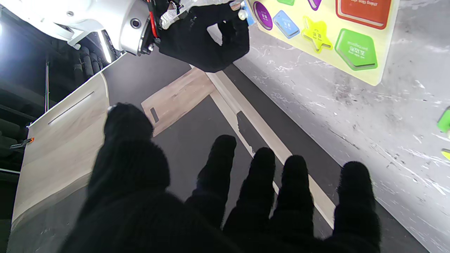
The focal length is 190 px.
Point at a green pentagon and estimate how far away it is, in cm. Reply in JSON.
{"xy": [355, 49], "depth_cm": 19.4}
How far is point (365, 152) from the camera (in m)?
0.325
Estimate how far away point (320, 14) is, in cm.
20.3
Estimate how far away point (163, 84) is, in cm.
86.1
